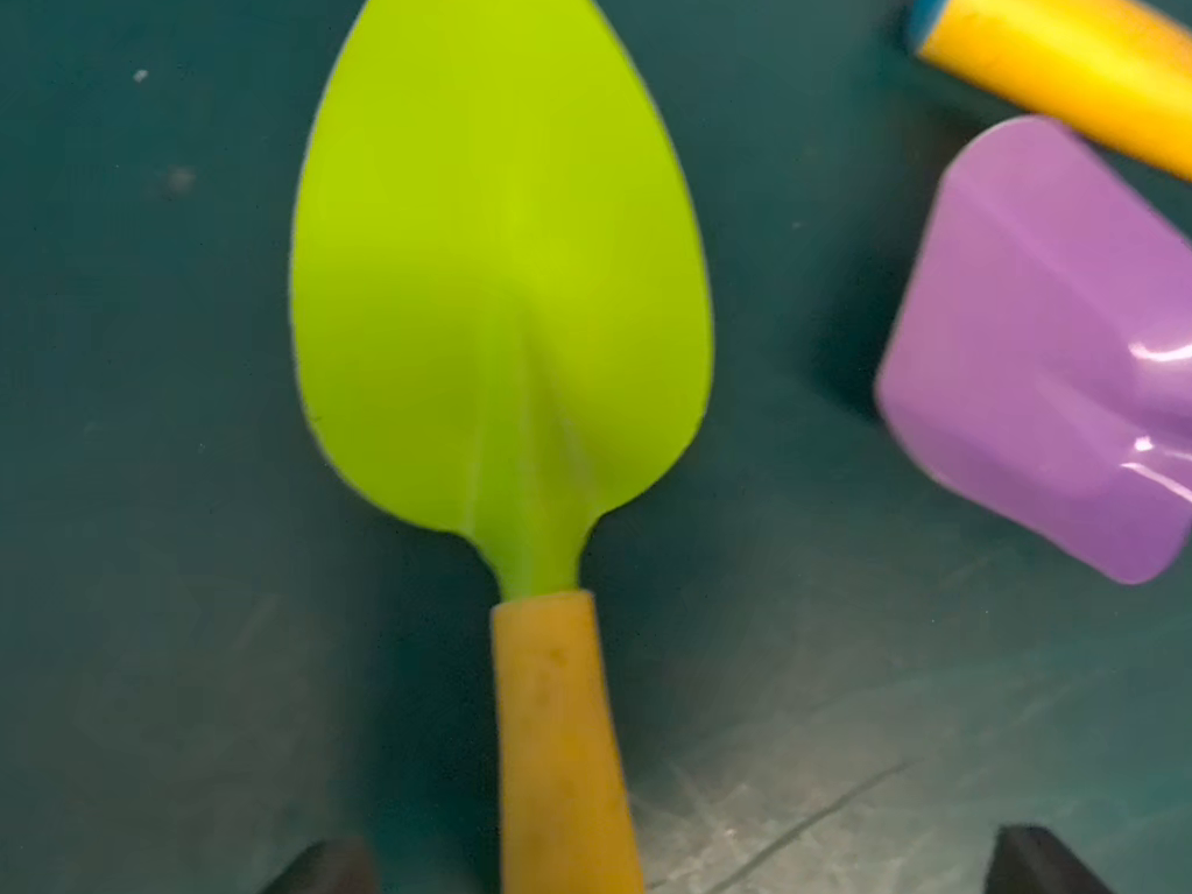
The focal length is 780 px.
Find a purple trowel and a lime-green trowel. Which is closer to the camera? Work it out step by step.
Purple trowel: pixel (1052, 378), depth ≈ 15.3 cm
Lime-green trowel: pixel (493, 270), depth ≈ 13.2 cm
Compare the depths: 13.2 < 15.3
Answer: lime-green trowel
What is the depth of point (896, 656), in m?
0.155
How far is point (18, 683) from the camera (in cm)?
12.3
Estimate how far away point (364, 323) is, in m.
0.128
